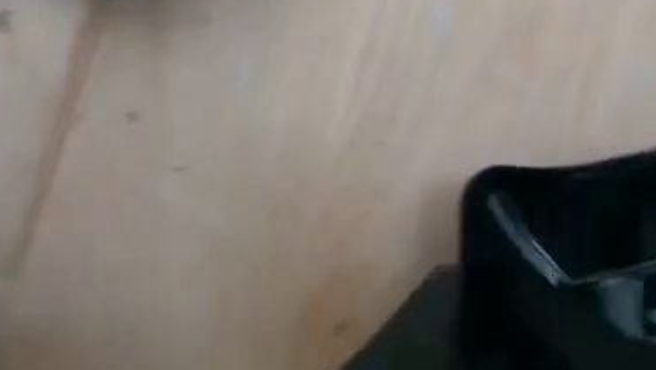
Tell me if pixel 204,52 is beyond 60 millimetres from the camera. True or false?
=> true
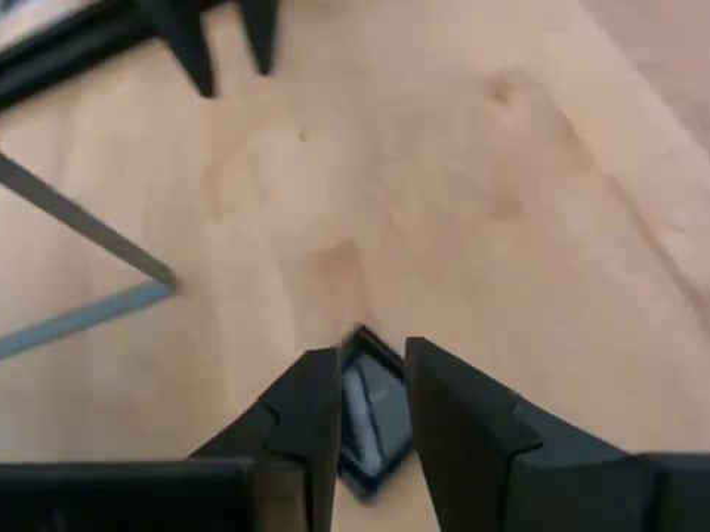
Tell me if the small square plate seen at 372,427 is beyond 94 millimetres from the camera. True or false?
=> true
